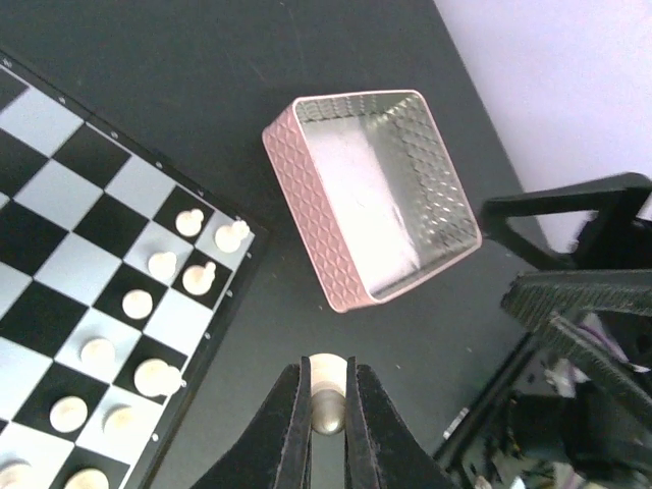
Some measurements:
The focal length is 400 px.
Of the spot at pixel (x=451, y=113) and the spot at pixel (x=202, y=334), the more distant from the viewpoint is the spot at pixel (x=451, y=113).
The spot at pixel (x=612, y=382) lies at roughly 139 mm from the camera.
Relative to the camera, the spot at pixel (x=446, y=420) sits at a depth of 382 mm.
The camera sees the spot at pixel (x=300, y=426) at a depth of 65 mm.
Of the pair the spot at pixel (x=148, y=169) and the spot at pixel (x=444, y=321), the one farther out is the spot at pixel (x=444, y=321).
